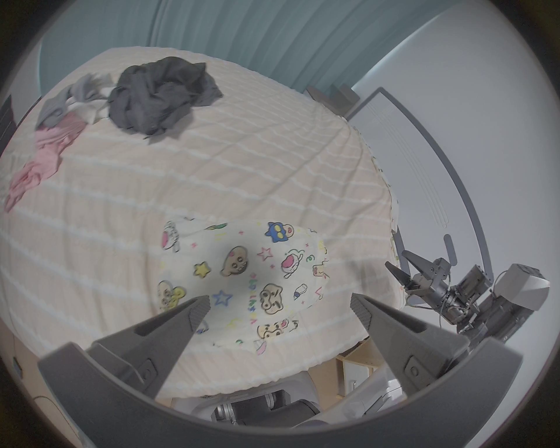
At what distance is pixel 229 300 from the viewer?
0.646 ft

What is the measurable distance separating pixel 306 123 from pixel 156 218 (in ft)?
2.475

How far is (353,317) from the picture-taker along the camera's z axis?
366mm

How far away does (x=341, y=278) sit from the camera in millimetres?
392

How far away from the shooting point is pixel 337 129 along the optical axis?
68.1 cm

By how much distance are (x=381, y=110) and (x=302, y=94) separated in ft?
2.011

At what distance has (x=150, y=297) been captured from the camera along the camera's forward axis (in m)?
0.170

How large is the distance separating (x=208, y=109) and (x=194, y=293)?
1.726 ft

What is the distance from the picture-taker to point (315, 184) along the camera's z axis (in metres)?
0.481

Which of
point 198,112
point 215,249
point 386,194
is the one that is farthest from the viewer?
point 386,194

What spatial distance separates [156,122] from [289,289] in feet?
1.447

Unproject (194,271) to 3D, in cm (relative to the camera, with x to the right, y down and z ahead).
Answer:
(-11.8, 6.5, 18.8)

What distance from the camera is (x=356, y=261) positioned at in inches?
17.72

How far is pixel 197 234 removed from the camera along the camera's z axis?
8.54 inches

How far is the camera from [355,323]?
365 millimetres

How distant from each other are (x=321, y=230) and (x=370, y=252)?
245 millimetres

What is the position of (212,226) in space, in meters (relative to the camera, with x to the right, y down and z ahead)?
(-0.112, 0.005, 0.237)

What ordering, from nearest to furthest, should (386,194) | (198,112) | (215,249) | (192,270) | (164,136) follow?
(192,270), (215,249), (164,136), (198,112), (386,194)

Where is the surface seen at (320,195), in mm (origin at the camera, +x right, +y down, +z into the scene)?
(130, -90, 471)

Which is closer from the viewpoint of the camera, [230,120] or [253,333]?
[253,333]

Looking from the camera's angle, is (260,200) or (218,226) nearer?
(218,226)

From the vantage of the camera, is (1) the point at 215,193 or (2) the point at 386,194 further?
(2) the point at 386,194

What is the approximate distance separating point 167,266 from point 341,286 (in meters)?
0.404
